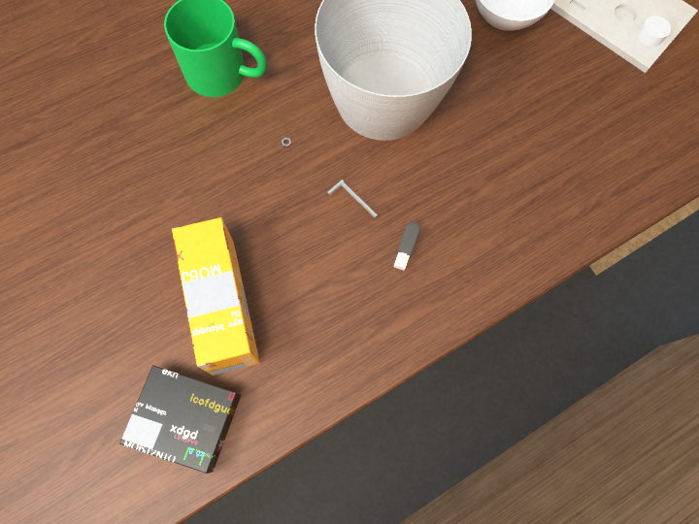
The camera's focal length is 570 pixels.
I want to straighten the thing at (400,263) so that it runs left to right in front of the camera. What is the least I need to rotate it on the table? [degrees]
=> Roughly 70°
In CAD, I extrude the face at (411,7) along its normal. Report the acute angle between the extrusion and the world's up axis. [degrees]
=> Roughly 81°
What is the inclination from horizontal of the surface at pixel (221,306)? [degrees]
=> Roughly 0°
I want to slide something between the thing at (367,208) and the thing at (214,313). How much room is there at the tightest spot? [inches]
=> Roughly 4in
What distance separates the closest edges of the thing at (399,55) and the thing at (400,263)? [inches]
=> Roughly 4in
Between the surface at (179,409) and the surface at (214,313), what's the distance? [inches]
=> Roughly 4in
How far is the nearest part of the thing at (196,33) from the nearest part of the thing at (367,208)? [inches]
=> Roughly 6in
